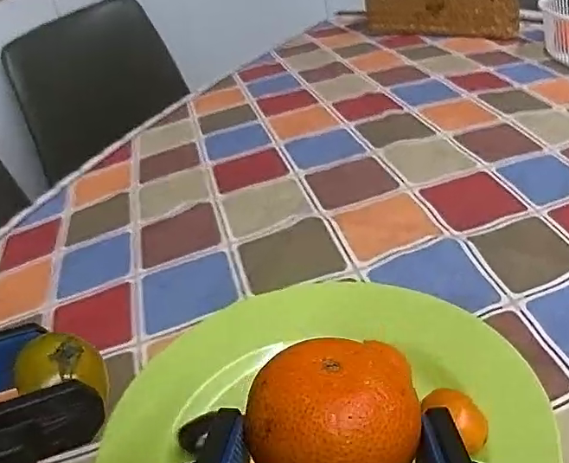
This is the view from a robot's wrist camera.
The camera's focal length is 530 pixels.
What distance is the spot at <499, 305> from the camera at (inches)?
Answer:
11.9 in
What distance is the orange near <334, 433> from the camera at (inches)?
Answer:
3.9 in
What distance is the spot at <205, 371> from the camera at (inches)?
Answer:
11.2 in
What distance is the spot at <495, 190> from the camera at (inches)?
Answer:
15.9 in
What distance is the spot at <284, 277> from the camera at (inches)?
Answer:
14.3 in
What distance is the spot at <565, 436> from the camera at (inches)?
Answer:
8.6 in
